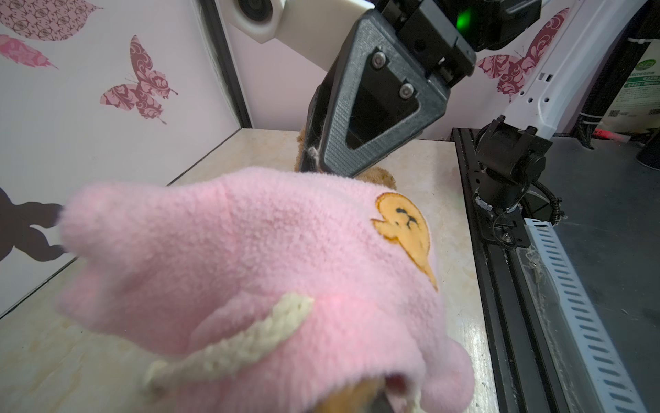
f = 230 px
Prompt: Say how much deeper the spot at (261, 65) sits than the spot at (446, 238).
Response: 348 millimeters

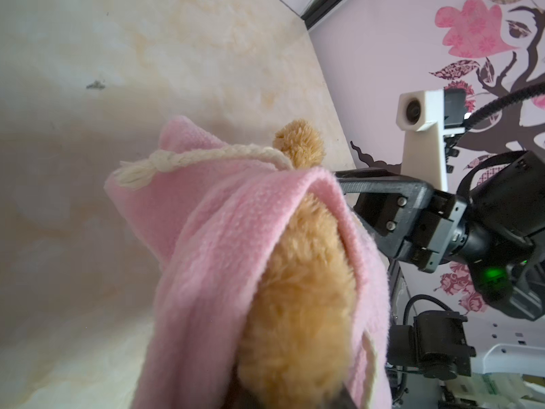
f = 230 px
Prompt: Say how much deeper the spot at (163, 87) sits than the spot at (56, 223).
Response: 83 millimeters

